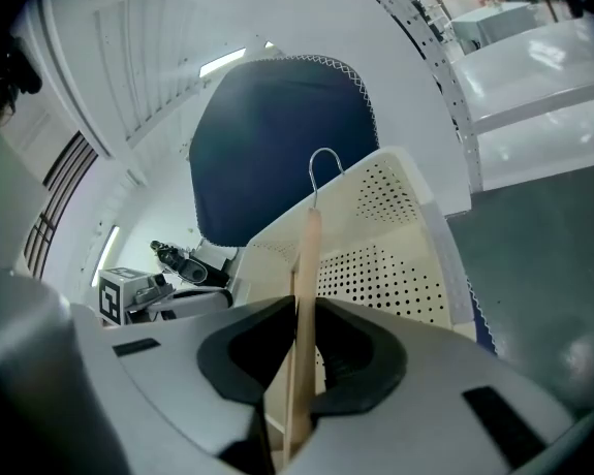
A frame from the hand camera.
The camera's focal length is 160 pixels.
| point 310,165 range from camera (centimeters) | 25.3 |
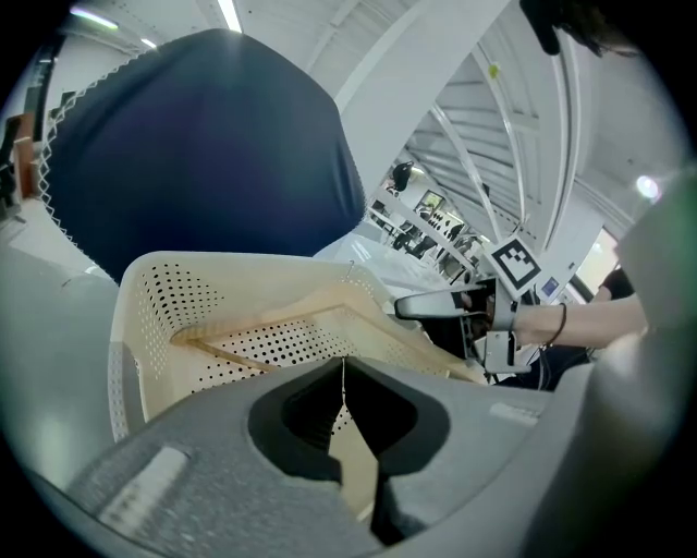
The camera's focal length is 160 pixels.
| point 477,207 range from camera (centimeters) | 104.4 |
